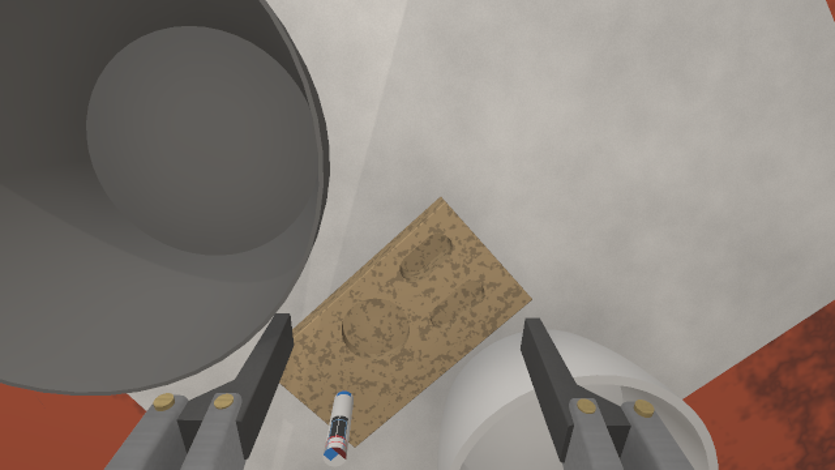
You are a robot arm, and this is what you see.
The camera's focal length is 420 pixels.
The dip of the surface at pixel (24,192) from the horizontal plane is 79°.
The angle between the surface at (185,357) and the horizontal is 86°.
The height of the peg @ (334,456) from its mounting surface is 40 mm.
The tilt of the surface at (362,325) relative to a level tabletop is 0°.
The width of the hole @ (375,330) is 35 mm.
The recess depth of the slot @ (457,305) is 7 mm.
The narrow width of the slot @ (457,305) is 14 mm.
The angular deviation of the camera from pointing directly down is 14°.
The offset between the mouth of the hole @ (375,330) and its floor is 7 mm.
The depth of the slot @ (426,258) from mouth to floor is 16 mm.
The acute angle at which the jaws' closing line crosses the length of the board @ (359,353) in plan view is 43°.
